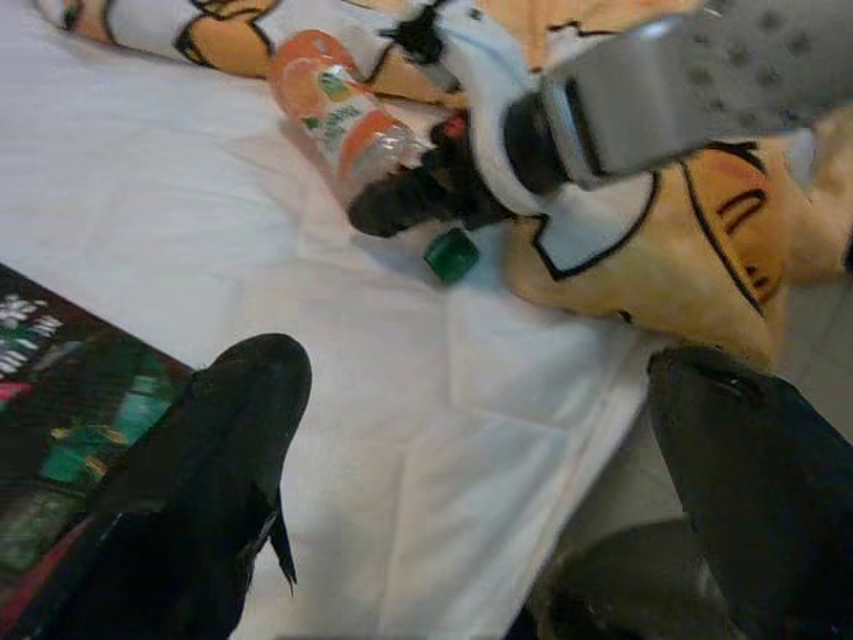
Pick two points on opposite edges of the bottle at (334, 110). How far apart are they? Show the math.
True span ≈ 4.5 cm
Edge pixels: (306, 130), (366, 88)
Span in pixels = √((366 − 306)² + (130 − 88)²) = 73 px
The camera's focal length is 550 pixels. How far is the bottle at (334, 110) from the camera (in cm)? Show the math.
Depth = focal length × true span / span in pixels = 550 × 4.5 / 73 = 33.9 cm
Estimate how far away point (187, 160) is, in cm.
34.7
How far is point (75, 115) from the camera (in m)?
0.360
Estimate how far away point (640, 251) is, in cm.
32.3
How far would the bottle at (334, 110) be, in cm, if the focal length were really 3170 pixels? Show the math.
Depth = focal length × true span / span in pixels = 3170 × 4.5 / 73 = 195.4 cm
